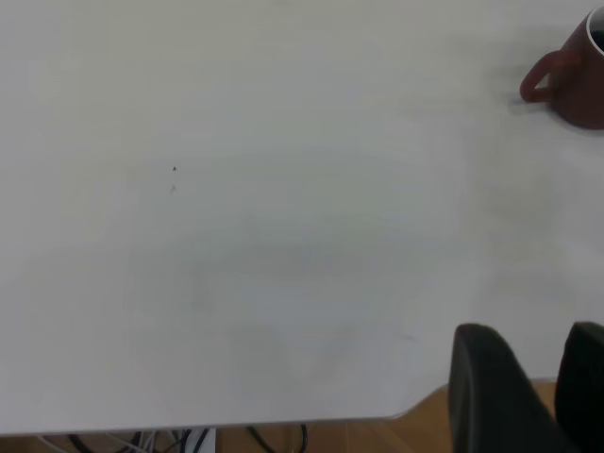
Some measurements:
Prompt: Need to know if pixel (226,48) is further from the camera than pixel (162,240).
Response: yes

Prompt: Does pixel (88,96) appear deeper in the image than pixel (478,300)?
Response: yes

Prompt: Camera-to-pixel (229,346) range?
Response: 18.6 inches or so.

